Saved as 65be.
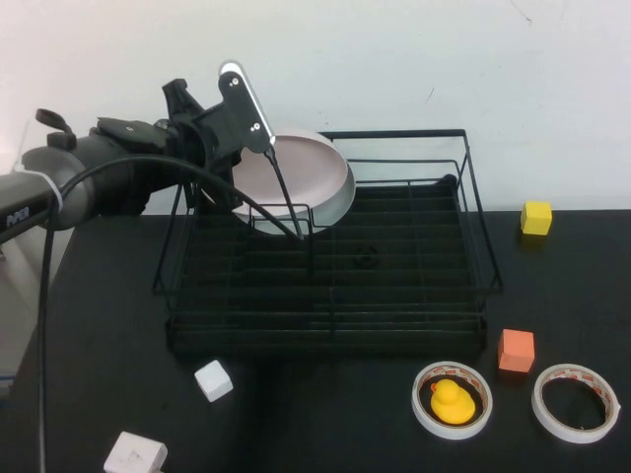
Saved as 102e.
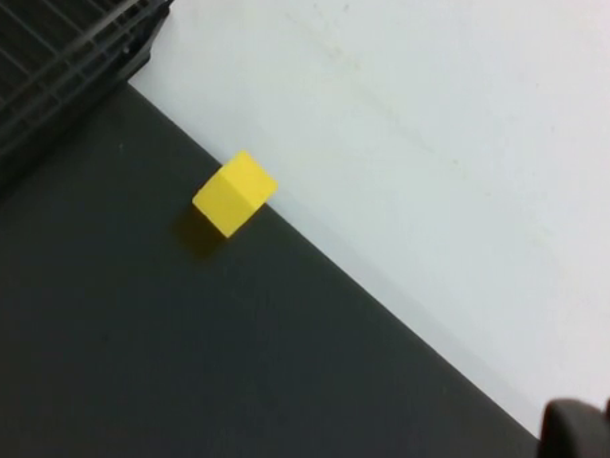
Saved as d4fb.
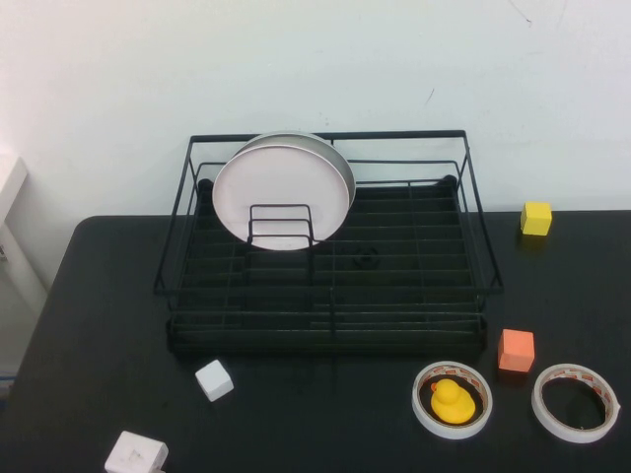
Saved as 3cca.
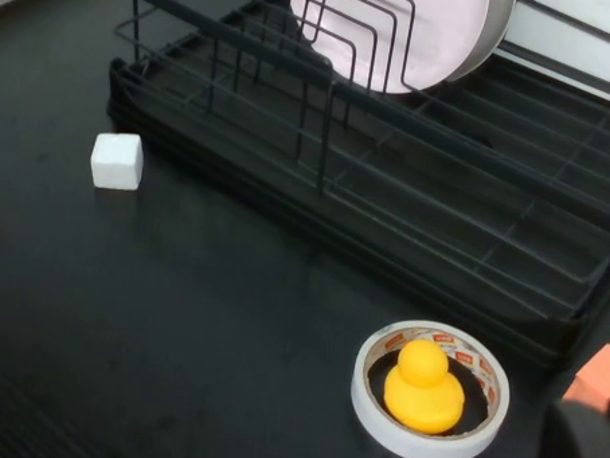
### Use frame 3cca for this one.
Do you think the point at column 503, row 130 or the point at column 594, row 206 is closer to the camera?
point at column 594, row 206

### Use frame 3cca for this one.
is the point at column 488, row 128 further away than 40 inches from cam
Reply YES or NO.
NO

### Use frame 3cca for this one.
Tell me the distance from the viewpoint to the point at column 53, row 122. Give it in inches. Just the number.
26.7

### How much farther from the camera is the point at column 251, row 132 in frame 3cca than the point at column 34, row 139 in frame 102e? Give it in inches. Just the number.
7.7

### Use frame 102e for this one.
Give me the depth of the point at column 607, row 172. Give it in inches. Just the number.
21.3

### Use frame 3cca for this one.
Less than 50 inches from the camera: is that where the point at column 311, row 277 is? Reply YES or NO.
YES

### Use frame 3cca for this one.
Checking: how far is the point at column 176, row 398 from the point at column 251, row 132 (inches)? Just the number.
10.3

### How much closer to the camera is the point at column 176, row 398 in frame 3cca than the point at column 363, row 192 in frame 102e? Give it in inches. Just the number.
4.3

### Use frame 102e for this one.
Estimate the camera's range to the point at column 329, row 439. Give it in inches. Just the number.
21.4

